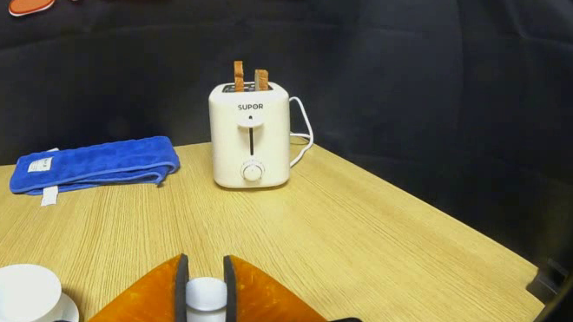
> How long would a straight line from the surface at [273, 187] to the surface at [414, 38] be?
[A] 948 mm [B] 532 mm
B
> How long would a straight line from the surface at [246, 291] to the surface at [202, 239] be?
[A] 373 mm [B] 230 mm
B
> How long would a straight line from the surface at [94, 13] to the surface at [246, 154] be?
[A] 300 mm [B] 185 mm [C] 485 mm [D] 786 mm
C
